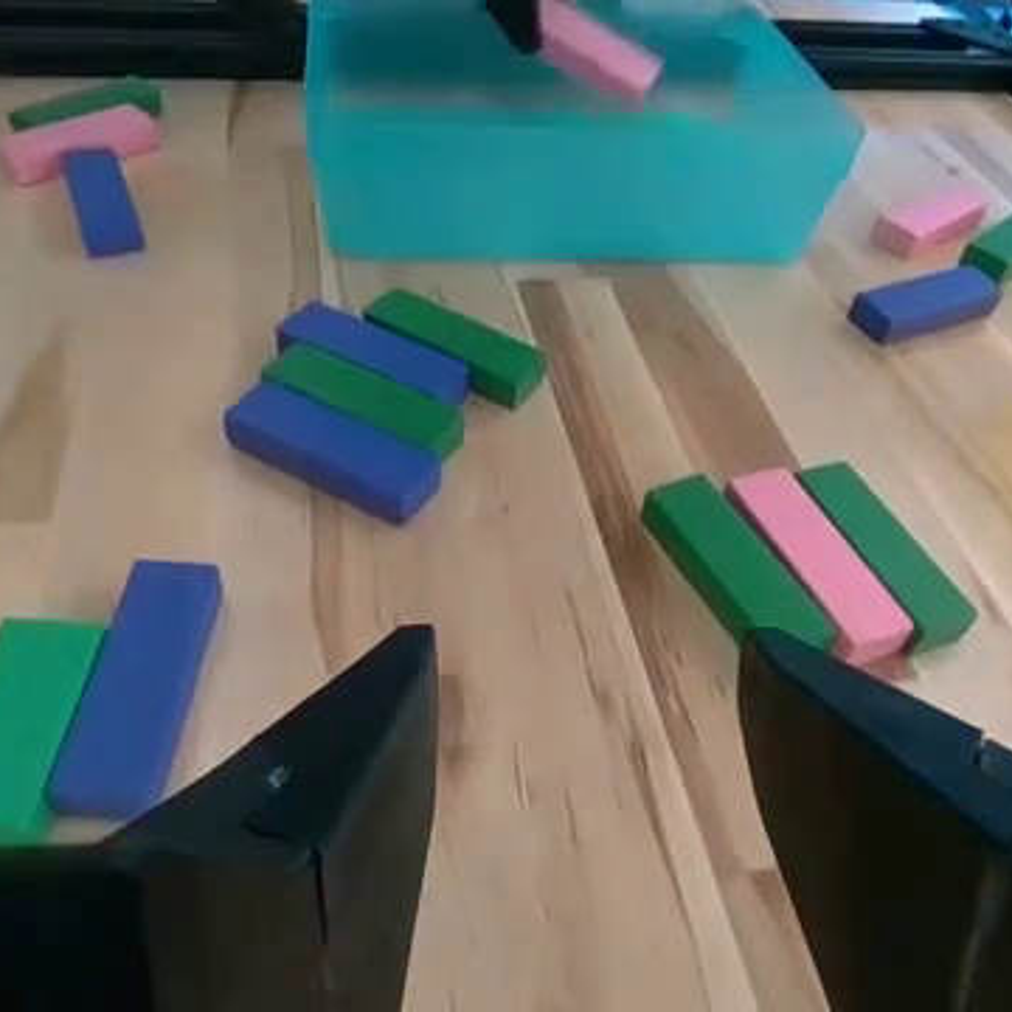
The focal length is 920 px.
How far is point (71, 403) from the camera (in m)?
0.338
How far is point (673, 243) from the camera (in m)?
0.435
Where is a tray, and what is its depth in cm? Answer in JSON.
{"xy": [577, 156], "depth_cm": 39.4}
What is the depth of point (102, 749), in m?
0.230
